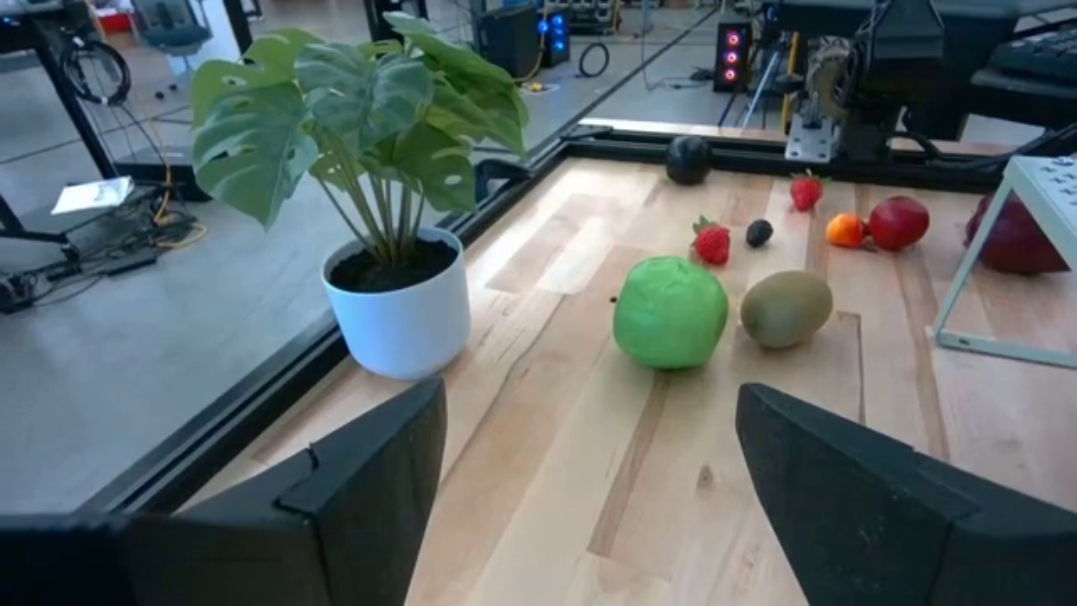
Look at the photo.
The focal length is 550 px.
Before I pick it up, is the kiwi wider than 3 centimetres? Yes or no?

yes

what length is the kiwi
Give it in centimetres. Use a full sentence.

Along its longest axis, the kiwi measures 7.0 centimetres.

How far does the kiwi located at <786, 305> sit from the potted plant located at <367, 115> (centimetres)? Use a full sentence.

Going straight from the potted plant located at <367, 115> to the kiwi located at <786, 305> covers 29.4 centimetres.

Depth of the small orange fruit from the viewer (centimetres)? Use a full sentence.

From where the picture was taken, the small orange fruit is about 50.7 centimetres away.

